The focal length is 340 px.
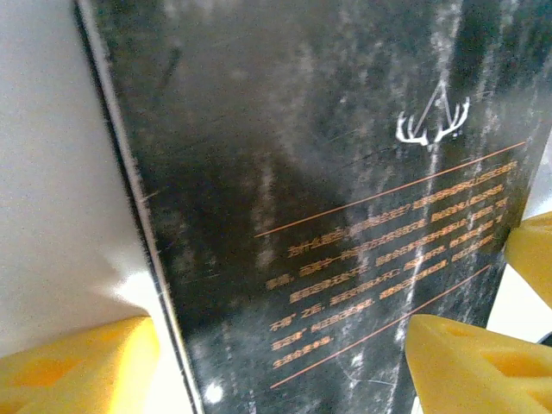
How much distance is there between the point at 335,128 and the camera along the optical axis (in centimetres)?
8.3

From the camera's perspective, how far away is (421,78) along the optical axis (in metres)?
0.09

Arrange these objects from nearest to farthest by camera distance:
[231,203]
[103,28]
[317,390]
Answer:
[103,28] → [231,203] → [317,390]

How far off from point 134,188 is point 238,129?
0.98 inches

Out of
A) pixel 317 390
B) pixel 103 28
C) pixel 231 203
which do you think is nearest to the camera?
pixel 103 28

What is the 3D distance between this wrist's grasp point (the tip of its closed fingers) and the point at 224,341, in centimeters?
1.6

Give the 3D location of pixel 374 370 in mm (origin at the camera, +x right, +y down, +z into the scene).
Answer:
(38, 64, 131)

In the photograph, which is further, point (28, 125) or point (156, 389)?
point (156, 389)

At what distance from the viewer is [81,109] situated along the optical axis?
6.4 cm

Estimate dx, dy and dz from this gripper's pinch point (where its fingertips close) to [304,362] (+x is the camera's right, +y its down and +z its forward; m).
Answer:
(0.007, 0.016, 0.016)

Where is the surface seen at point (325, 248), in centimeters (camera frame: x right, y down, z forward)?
(1.4, 1.2, 9.5)

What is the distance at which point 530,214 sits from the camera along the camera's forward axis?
0.493 feet

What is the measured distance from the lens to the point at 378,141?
9.0 centimetres

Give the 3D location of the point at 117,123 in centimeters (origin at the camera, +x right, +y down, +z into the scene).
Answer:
(-3.0, -1.6, 6.4)

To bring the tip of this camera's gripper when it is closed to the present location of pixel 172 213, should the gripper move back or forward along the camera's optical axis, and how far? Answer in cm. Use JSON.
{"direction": "back", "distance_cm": 2.0}

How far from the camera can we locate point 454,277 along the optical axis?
0.432 feet

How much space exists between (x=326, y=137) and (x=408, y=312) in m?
0.08

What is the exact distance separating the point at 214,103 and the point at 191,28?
0.01m

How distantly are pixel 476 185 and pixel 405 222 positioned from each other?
33 mm

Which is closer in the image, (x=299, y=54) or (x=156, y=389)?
(x=299, y=54)

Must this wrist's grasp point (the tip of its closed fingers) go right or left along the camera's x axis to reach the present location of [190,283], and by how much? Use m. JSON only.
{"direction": "left", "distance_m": 0.022}

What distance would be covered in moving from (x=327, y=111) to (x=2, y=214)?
71 mm

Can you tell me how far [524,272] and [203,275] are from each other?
12.7 centimetres

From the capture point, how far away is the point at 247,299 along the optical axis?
9.0 cm

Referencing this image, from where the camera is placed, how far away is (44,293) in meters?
0.07

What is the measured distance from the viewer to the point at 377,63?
0.08 metres
